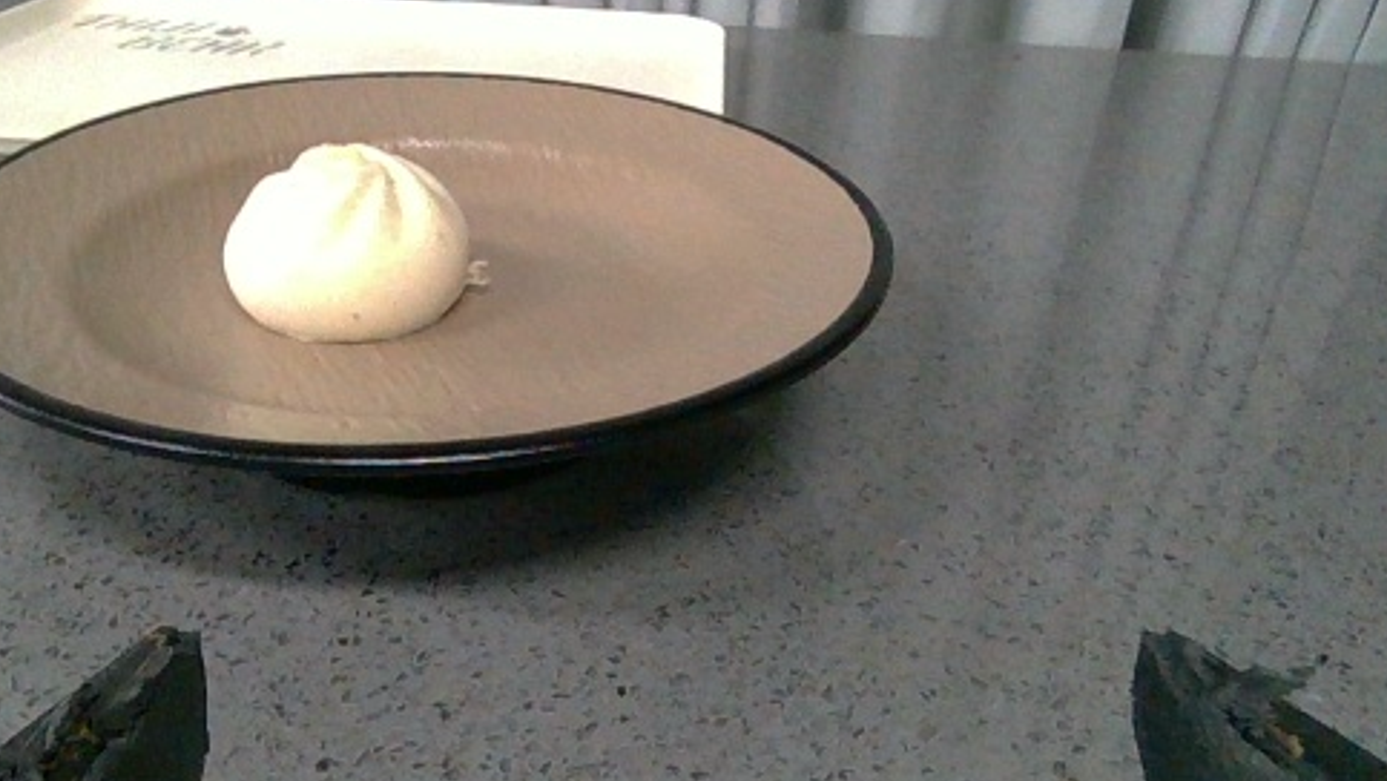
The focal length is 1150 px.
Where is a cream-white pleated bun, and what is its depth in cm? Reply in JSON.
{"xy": [348, 242], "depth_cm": 25.1}
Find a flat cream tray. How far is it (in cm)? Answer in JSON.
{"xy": [7, 64], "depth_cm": 57.9}
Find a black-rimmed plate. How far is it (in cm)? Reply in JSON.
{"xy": [638, 251], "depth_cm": 30.9}
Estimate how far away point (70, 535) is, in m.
0.240
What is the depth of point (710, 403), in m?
0.196
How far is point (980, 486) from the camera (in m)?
0.263
